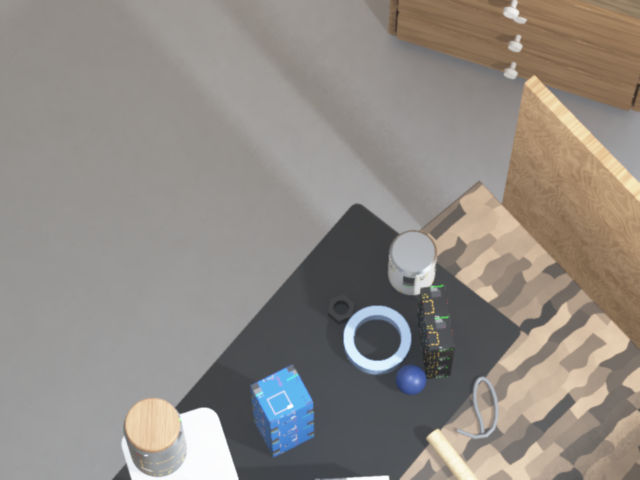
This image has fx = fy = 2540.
**Taking 20 feet as the threshold, is the box seen at <282, 410> beyond it from the camera?**
no

**How far from the camera would you say the ball seen at <411, 379> is?**
The camera is 12.9 feet from the ball seen at <411, 379>.

**For this image, determine the depth of the spot at <593, 225>.**
Close to 13.3 feet.

**quick q: the spot at <189, 465> farther from cam than the spot at <10, 320>?**
no

